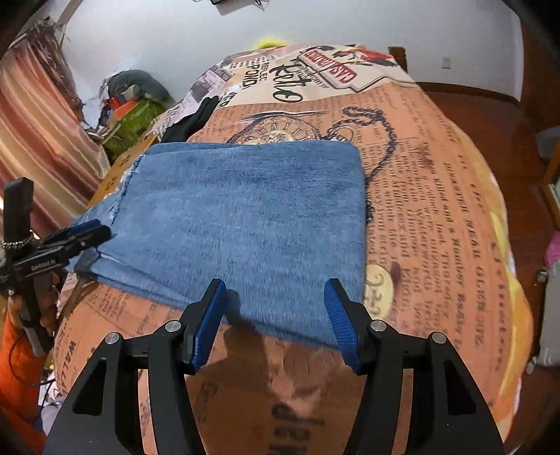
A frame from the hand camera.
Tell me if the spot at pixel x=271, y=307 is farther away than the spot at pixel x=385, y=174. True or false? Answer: False.
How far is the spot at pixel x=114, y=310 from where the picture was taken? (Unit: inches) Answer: 5.0 inches.
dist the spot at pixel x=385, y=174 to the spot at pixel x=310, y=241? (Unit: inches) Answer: 4.4 inches.
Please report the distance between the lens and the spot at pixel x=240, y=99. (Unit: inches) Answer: 14.2 inches.
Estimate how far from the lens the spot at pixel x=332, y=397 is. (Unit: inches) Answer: 3.8 inches.
